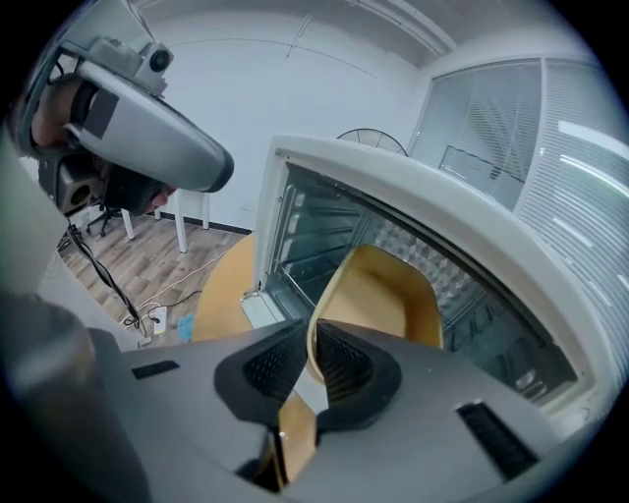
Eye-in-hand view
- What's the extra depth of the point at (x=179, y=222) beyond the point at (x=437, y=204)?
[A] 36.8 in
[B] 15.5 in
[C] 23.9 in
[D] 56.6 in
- A
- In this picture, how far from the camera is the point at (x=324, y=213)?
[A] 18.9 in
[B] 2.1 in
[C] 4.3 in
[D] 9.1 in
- D
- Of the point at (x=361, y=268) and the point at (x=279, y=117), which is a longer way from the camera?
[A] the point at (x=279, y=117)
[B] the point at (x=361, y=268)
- A
